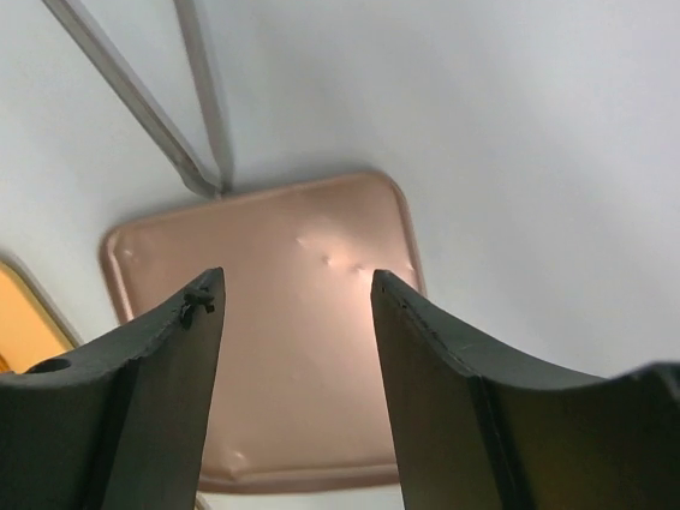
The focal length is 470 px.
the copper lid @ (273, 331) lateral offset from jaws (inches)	left: 0.6
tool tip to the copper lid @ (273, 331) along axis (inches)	1.8
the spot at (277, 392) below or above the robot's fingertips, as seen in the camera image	below
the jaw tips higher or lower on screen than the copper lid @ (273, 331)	higher
